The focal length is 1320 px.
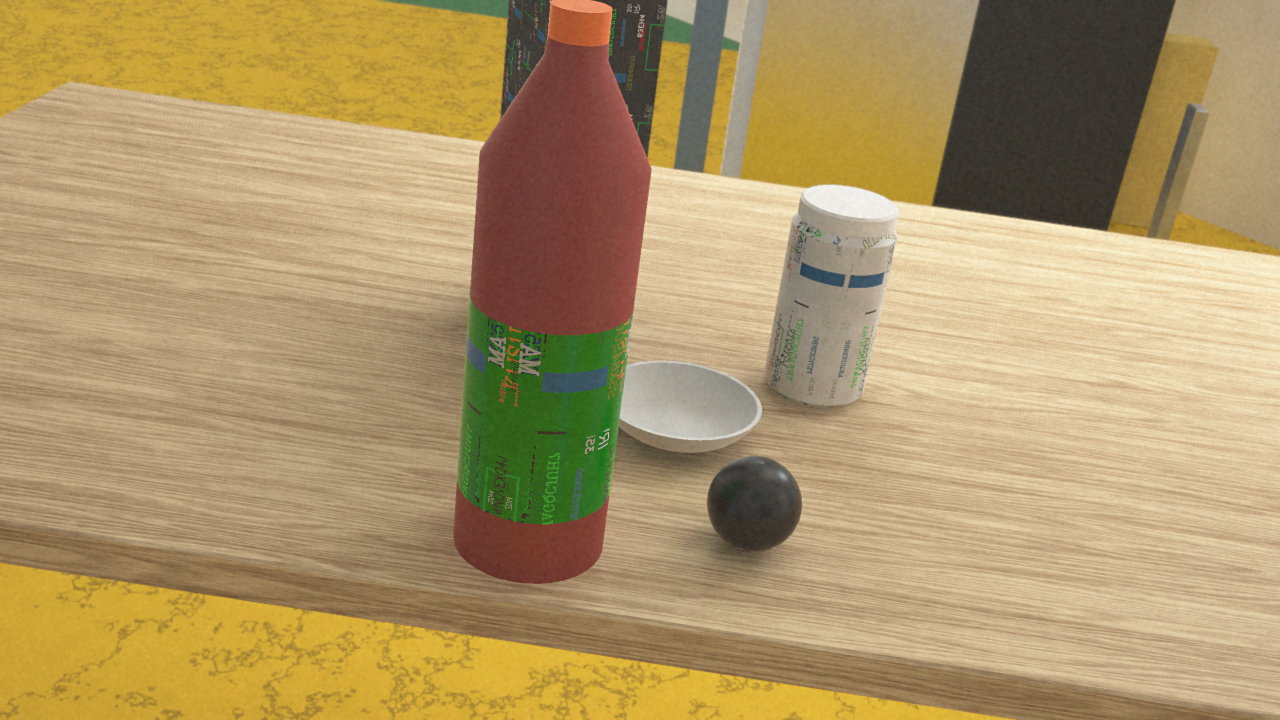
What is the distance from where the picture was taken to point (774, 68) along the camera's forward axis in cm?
323.6

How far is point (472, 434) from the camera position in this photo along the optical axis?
716 mm

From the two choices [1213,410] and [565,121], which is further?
[1213,410]

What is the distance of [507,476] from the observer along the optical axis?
2.329ft

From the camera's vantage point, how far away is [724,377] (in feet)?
3.086

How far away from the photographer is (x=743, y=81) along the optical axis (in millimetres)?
3275

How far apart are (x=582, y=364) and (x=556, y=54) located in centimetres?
15.6

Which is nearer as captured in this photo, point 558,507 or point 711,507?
point 558,507

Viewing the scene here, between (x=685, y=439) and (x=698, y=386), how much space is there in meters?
0.100

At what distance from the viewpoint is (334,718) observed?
170.3 cm

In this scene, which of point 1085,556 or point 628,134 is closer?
point 628,134

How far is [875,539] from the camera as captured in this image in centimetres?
82.2

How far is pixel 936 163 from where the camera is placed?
3304mm

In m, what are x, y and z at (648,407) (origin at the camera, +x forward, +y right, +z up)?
(0.931, 0.006, -0.033)

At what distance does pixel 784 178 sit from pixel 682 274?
224.8 cm

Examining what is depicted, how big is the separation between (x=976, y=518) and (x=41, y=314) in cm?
67.0

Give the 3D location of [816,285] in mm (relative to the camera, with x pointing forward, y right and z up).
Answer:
(924, 123, 52)
